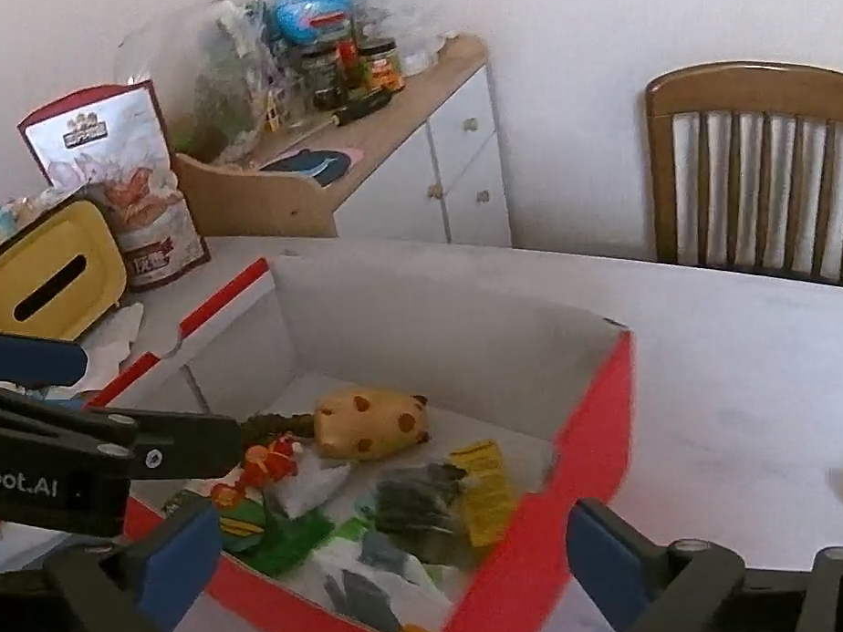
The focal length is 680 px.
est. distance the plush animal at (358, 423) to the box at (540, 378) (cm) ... 11.6
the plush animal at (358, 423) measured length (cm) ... 7.1
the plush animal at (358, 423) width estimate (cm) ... 4.6
